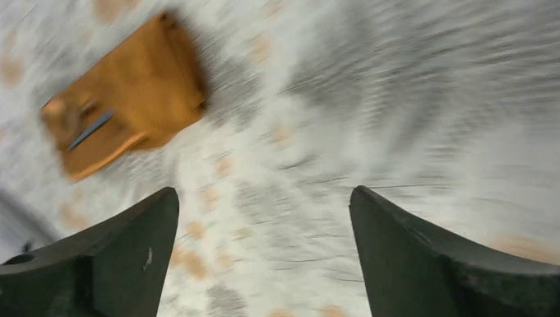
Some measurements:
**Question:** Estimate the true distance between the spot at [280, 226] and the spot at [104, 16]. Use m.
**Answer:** 0.246 m

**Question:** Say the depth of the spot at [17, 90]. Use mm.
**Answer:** 465 mm

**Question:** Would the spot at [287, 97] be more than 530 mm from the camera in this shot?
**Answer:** No

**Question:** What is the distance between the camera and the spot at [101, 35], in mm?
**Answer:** 324 mm

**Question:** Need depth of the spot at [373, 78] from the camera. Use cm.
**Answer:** 19.3 cm

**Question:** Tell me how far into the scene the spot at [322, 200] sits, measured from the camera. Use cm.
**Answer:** 23.3 cm

